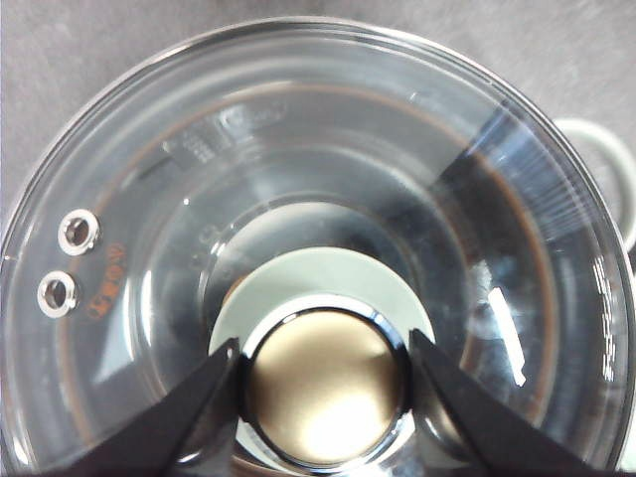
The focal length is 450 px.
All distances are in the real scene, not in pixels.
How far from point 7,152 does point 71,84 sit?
2.49 inches

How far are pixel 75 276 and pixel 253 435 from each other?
0.112m

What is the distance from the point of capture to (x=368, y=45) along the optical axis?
0.567 ft

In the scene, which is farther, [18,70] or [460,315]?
[18,70]

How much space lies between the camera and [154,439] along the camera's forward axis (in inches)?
3.10

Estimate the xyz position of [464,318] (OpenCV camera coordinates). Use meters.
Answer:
(0.079, 0.048, 0.266)

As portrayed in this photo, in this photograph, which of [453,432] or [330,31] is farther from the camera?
[330,31]

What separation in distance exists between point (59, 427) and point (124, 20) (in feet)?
0.863

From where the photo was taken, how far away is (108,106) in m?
0.165

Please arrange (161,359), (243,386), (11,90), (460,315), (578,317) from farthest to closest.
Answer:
(11,90), (460,315), (161,359), (578,317), (243,386)

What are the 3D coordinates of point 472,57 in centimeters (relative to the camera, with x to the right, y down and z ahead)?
(10.0, -12.7, 32.0)

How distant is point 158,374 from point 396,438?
0.155 metres

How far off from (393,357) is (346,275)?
1.08 inches

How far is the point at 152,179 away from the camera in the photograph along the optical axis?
0.626 ft

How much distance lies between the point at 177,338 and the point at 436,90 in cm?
18.5

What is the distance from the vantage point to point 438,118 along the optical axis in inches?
7.44

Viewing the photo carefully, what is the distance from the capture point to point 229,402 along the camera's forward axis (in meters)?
0.105

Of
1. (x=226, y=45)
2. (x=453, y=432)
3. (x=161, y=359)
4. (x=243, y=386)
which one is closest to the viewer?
(x=453, y=432)

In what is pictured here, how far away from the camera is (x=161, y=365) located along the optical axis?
239 mm

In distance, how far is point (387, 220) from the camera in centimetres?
27.7

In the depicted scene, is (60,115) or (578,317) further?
(60,115)

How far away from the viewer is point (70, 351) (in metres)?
0.187

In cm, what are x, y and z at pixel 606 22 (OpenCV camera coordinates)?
(19.7, -15.4, 32.2)
